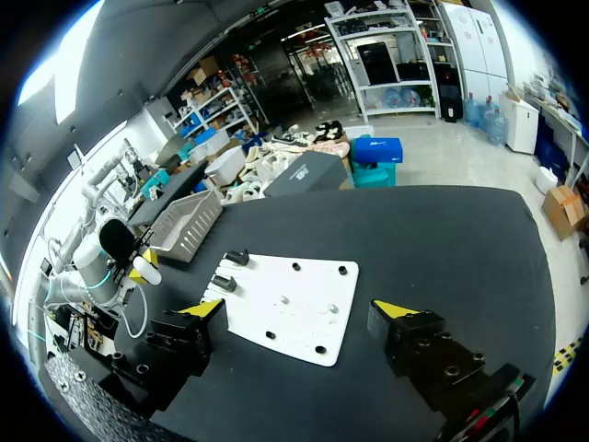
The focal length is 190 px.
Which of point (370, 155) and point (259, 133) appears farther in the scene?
point (259, 133)

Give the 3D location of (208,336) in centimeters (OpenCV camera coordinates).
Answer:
(-4.5, 5.2, 7.9)

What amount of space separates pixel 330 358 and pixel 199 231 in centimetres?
48.9

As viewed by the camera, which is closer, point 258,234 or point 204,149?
point 258,234

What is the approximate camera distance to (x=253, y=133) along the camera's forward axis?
328.6 centimetres

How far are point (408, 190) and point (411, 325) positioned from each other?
357mm

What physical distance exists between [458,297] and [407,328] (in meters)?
0.218

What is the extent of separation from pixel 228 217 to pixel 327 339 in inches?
17.79

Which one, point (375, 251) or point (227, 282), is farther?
point (227, 282)

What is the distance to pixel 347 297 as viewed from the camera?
0.837 ft

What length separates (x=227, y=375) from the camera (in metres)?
0.239

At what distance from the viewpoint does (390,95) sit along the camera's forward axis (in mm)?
2124

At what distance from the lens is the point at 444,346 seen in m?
0.048

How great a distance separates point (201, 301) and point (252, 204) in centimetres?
30.5

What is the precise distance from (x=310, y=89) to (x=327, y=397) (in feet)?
14.782

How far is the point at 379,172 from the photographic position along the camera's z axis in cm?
113.4

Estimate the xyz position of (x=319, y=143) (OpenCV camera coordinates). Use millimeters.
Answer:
(125, -522, 1062)

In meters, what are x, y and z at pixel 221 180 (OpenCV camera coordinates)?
(-0.725, -0.482, 1.678)

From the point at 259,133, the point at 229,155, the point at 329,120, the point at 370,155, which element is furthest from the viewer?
the point at 259,133

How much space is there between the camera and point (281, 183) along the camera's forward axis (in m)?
0.810

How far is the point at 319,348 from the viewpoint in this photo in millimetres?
216

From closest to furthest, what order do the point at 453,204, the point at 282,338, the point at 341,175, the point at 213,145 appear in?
the point at 282,338 → the point at 453,204 → the point at 341,175 → the point at 213,145

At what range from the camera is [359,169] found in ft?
4.053
